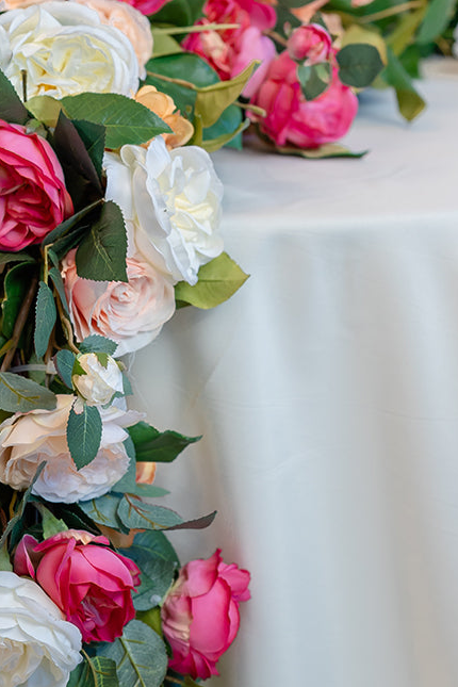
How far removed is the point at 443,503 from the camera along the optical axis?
908 millimetres

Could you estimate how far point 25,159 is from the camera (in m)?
0.76

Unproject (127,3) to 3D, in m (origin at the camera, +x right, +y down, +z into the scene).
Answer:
(-0.07, -0.25, 1.01)

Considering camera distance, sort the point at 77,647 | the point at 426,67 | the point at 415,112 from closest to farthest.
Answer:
the point at 77,647 → the point at 415,112 → the point at 426,67

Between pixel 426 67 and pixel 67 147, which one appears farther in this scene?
pixel 426 67

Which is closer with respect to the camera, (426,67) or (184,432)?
(184,432)

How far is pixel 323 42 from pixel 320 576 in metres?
0.44

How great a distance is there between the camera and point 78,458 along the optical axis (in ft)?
2.46

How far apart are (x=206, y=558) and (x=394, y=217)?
0.26m

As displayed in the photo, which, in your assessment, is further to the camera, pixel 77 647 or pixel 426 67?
pixel 426 67

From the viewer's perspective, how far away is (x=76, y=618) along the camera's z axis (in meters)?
0.79

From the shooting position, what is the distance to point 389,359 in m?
0.89

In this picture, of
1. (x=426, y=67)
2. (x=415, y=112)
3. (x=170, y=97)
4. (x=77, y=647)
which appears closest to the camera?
(x=77, y=647)

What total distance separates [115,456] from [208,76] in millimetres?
363

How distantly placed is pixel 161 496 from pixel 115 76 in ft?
0.87

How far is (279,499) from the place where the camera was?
0.89 metres

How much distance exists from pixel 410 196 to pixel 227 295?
18 cm

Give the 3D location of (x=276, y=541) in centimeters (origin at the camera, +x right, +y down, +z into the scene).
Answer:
(3, 13, 89)

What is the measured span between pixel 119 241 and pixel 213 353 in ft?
0.46

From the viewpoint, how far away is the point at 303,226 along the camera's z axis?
87cm

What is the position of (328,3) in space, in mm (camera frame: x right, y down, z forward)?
(97, -331, 1366)

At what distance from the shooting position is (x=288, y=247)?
874 millimetres

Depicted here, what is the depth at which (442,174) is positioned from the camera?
1.01 metres
